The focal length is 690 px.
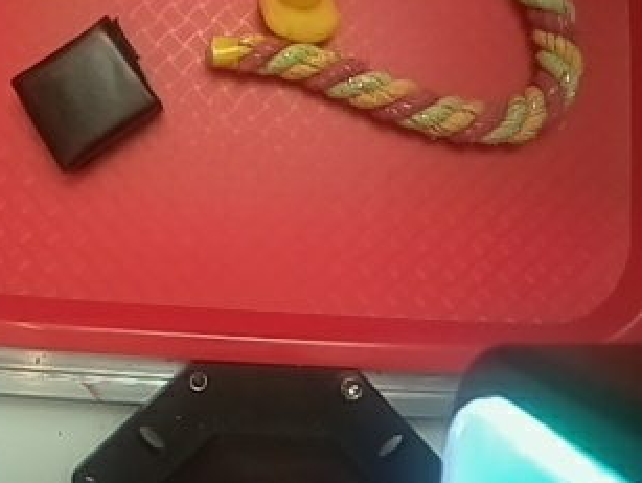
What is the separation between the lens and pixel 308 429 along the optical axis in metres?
0.263

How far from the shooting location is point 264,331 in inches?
10.77

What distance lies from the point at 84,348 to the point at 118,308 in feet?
0.066

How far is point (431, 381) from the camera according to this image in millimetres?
299

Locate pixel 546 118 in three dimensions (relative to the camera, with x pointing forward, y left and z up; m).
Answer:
(0.292, -0.090, 0.049)

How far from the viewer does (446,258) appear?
295 millimetres

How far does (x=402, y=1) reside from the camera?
29.1 cm

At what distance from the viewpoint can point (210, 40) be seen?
0.276 metres

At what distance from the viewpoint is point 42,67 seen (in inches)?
9.55

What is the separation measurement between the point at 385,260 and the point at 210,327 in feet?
0.248

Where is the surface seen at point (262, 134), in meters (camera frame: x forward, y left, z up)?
(0.280, 0.023, 0.043)

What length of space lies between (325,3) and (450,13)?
5.9 cm

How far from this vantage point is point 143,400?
28.0cm

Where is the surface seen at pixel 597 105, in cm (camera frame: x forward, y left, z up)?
(30.7, -11.5, 5.7)

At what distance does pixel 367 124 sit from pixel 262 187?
5.0 centimetres

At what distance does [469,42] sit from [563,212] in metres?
0.079

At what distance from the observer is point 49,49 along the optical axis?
26.4cm

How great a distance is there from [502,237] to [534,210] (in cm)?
1.7
